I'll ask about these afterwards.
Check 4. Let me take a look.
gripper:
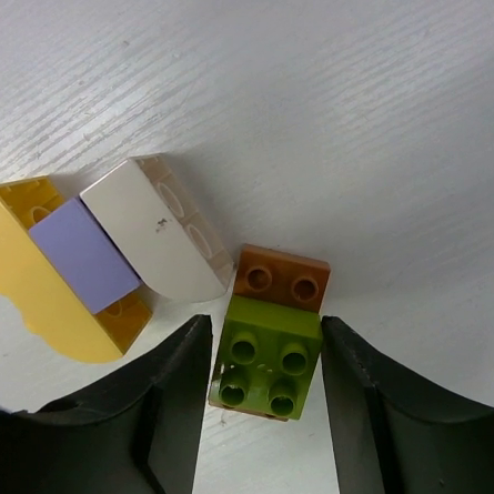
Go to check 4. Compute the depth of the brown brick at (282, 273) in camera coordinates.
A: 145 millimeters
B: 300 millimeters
A
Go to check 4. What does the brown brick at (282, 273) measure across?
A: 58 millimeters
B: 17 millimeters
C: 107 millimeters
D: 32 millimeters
B
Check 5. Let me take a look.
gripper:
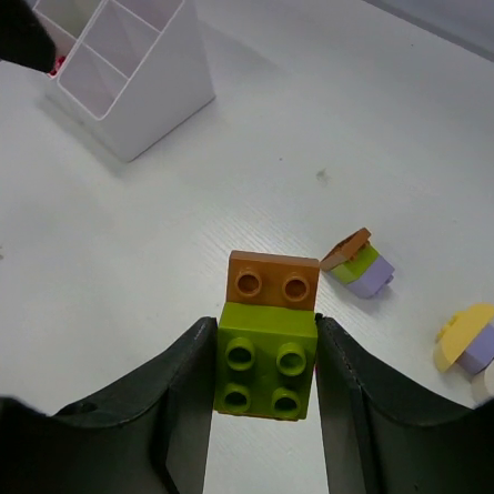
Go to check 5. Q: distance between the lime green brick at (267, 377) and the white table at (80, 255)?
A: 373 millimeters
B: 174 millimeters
A
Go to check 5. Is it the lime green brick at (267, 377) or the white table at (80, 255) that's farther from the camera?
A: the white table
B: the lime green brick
A
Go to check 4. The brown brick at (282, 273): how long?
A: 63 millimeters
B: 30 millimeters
B
